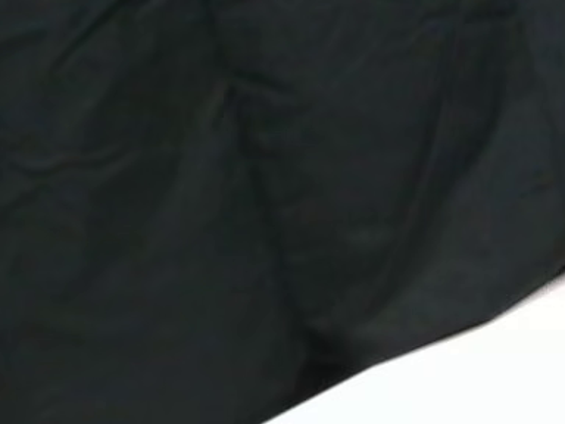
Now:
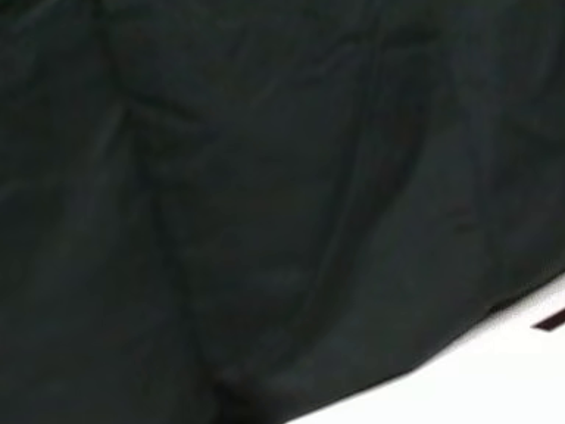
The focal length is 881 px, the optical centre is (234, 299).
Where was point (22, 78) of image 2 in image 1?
[143, 60]
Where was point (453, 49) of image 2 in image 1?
[530, 22]
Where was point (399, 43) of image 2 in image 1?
[478, 18]
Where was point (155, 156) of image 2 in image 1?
[254, 127]
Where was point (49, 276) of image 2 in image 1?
[164, 232]
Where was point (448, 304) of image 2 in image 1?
[523, 260]
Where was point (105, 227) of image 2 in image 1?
[211, 190]
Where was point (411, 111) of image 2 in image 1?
[489, 80]
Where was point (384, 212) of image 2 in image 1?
[463, 175]
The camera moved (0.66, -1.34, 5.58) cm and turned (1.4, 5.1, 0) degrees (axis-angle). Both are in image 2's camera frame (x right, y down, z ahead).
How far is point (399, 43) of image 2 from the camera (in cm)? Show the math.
In image 1: (478, 18)
Lens distortion: small
Without the rotation = (478, 18) rotated by (-1.4, -5.1, 0) degrees = (394, 47)
Parallax in x = 394 − 399 = -5 px, too small to triangulate
Depth ≈ 46.5 cm
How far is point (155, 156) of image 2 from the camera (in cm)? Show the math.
In image 1: (254, 127)
Lens distortion: small
Without the rotation = (254, 127) rotated by (-1.4, -5.1, 0) degrees = (176, 149)
Parallax in x = 176 − 155 = 21 px
Pixels from centre = 176 − 234 = -58 px
Depth = (focal length × move right − pixels from centre × move ahead) ÷ parallax = (881 × 0.66 − (-58) × 5.58) ÷ 21 = (581.46 − (-323.64)) ÷ 21 = 905.1 ÷ 21 = 43.1 cm
